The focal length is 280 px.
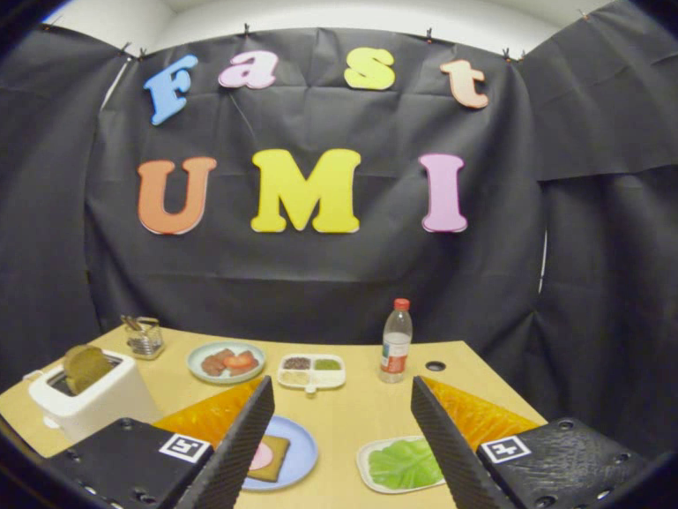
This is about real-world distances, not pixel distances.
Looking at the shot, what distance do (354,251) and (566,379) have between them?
2.990ft

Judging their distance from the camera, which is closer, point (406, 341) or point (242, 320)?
point (406, 341)

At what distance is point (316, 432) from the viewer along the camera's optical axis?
1.313ft

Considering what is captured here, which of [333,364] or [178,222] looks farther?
[178,222]

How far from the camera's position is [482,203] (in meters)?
0.88

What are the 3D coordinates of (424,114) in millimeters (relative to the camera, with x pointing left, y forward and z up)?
(-296, 859, 573)

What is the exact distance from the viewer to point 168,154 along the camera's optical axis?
2.790 ft

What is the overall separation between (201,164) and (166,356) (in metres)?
0.72

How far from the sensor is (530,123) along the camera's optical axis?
818 mm

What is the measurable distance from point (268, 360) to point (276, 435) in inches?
12.55

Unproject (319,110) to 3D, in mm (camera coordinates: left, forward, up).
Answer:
(74, 862, 569)

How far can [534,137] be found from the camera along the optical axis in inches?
32.31

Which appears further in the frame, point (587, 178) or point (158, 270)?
point (158, 270)

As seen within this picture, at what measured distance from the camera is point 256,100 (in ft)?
2.79

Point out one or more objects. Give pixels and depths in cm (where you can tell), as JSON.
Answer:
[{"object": "leafy greens", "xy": [405, 463]}, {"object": "bread", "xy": [269, 459], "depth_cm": 28.8}, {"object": "light wooden table", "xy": [346, 496]}, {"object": "tabletop", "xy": [346, 407], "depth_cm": 48.0}, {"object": "blue plate", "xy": [302, 452], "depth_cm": 32.2}, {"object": "white toaster", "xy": [93, 397]}]

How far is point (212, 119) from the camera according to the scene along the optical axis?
0.85 meters

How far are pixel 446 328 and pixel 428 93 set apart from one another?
3.274ft

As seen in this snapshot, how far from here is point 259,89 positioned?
0.84 m
